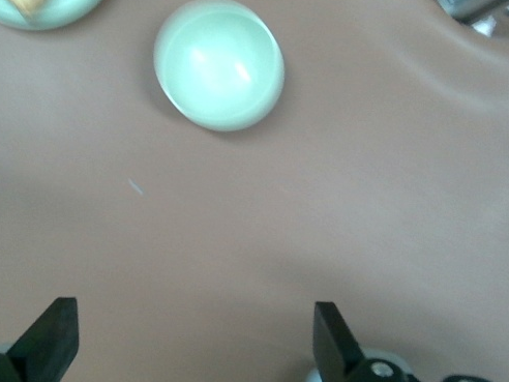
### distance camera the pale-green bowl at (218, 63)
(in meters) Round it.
0.48

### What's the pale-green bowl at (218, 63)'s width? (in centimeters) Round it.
14

